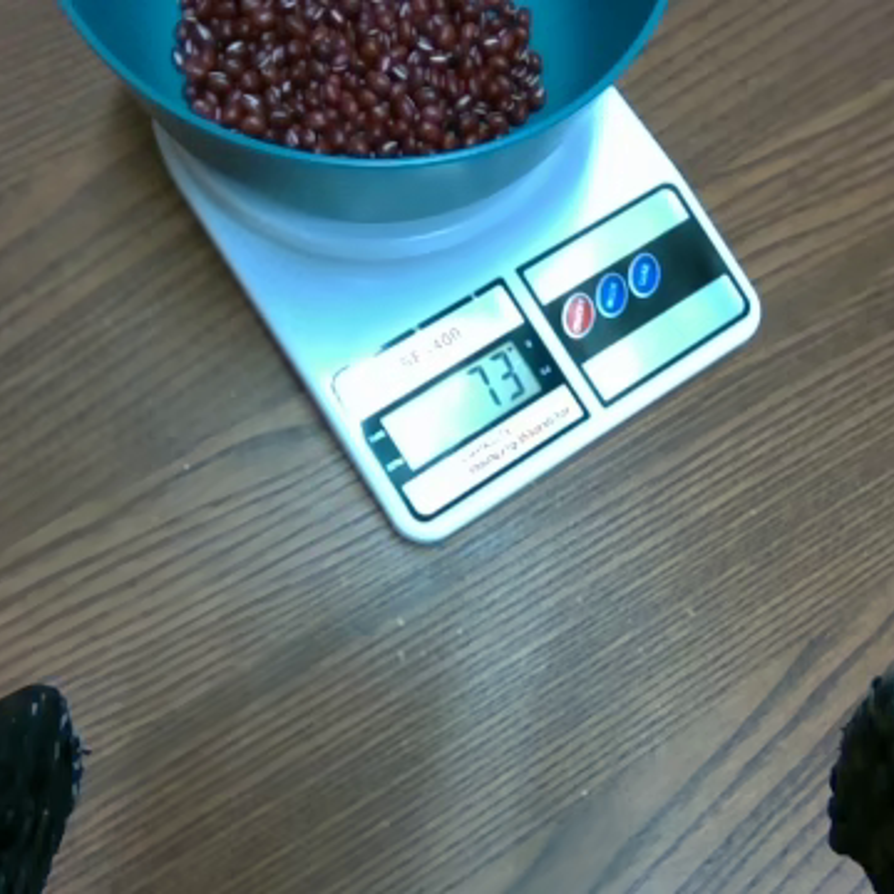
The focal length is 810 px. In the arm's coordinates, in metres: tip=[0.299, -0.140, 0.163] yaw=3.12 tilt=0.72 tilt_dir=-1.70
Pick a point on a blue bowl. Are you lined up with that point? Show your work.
Blue bowl: at (587, 36)
Spot straight below the gripper: (419, 687)
Offset right in the image ≈ 0.045 m
Offset up in the image ≈ 0.198 m
Image right, in the arm's axes = (cos(yaw), sin(yaw)) = (cos(3.12), sin(3.12)) = (-1.000, 0.022)
Image up, in the arm's axes = (-sin(yaw), cos(yaw)) = (-0.022, -1.000)
Move = offset right × image right + offset up × image up = 0.045 × (-1.000, 0.022) + 0.198 × (-0.022, -1.000) = (-0.049, -0.197) m
Goal = tip + move = (0.299, -0.140) + (-0.049, -0.197) = (0.250, -0.337) m
Length of the move = √((-0.049)² + (-0.197)²) = 0.203 m
Lined up (within 0.02 m)? 0.203 ≥ 0.02, so no
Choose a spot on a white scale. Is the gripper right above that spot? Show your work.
White scale: at (487, 326)
Spot straight below the gripper: (419, 687)
Offset right in the image ≈ 0.019 m
Offset up in the image ≈ 0.115 m
Image right, in the arm's axes = (cos(yaw), sin(yaw)) = (cos(3.12), sin(3.12)) = (-1.000, 0.022)
Image up, in the arm's axes = (-sin(yaw), cos(yaw)) = (-0.022, -1.000)
Move = offset right × image right + offset up × image up = 0.019 × (-1.000, 0.022) + 0.115 × (-0.022, -1.000) = (-0.022, -0.115) m
Goal = tip + move = (0.299, -0.140) + (-0.022, -0.115) = (0.277, -0.255) m
Length of the move = √((-0.022)² + (-0.115)²) = 0.117 m
Lined up (within 0.02 m)? 0.117 ≥ 0.02, so no
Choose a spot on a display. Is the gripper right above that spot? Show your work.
Display: at (495, 386)
Spot straight below the gripper: (419, 687)
Offset right in the image ≈ 0.022 m
Offset up in the image ≈ 0.095 m
Image right, in the arm's axes = (cos(yaw), sin(yaw)) = (cos(3.12), sin(3.12)) = (-1.000, 0.022)
Image up, in the arm's axes = (-sin(yaw), cos(yaw)) = (-0.022, -1.000)
Move = offset right × image right + offset up × image up = 0.022 × (-1.000, 0.022) + 0.095 × (-0.022, -1.000) = (-0.024, -0.095) m
Goal = tip + move = (0.299, -0.140) + (-0.024, -0.095) = (0.275, -0.235) m
Length of the move = √((-0.024)² + (-0.095)²) = 0.098 m
Lined up (within 0.02 m)? 0.098 ≥ 0.02, so no
